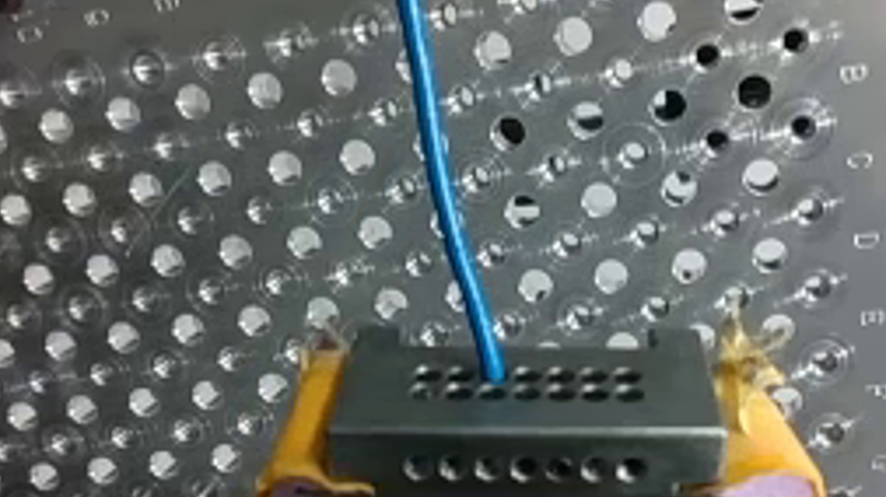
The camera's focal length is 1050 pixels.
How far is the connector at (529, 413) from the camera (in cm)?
11.8
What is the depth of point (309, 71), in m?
0.267
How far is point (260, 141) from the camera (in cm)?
27.5
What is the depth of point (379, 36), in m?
0.261
